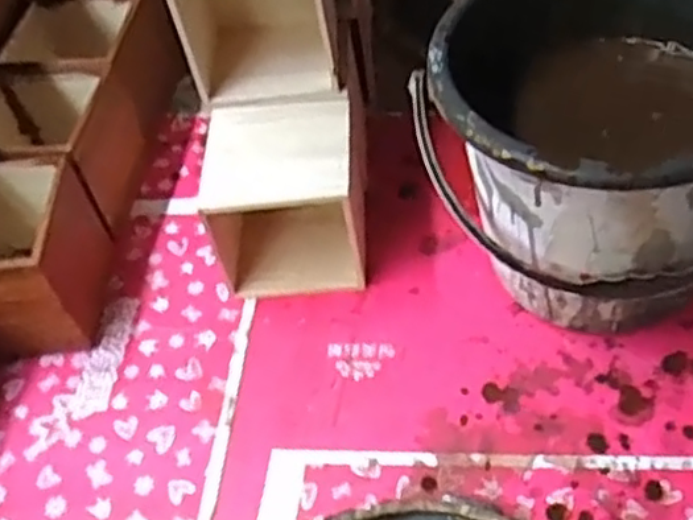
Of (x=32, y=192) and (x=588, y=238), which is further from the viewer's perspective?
(x=32, y=192)

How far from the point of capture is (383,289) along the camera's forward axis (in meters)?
0.777

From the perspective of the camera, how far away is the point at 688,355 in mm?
682

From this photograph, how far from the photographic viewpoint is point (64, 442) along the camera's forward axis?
72.8 centimetres

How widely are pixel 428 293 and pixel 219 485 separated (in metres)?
0.243

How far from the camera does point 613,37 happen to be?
69.1cm

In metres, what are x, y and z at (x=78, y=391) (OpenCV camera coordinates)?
(-0.228, 0.113, 0.759)

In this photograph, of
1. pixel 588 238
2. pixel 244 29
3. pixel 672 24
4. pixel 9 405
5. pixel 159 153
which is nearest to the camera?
pixel 588 238

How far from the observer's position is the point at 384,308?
0.764 m

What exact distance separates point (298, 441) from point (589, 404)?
239 mm

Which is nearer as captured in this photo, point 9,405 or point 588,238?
point 588,238

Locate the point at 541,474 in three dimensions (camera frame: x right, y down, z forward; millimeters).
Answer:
(152, 166, 642)

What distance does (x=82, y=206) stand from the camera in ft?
2.609

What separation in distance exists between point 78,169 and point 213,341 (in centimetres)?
19.7

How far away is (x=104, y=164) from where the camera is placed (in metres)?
0.841

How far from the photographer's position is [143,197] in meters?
0.893

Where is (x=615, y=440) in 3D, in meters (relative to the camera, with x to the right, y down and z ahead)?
(0.213, 0.143, 0.648)

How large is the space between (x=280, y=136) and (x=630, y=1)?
0.317 metres

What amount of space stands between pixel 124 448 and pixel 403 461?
230mm

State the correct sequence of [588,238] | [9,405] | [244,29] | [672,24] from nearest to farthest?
[588,238], [672,24], [9,405], [244,29]

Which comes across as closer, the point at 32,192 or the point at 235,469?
the point at 235,469

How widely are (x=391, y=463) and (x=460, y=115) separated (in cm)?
28.4

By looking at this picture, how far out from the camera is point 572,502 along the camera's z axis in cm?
62.3
